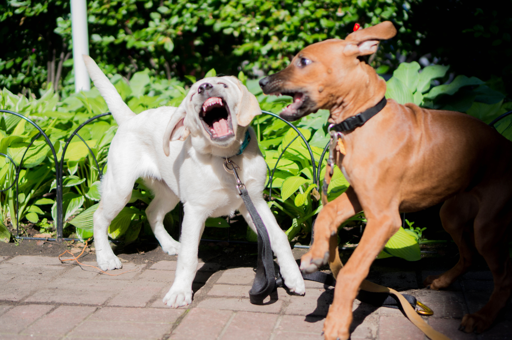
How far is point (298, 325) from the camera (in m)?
2.66
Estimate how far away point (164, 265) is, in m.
3.84
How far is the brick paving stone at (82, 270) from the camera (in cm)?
363.9
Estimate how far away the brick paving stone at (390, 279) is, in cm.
337.7
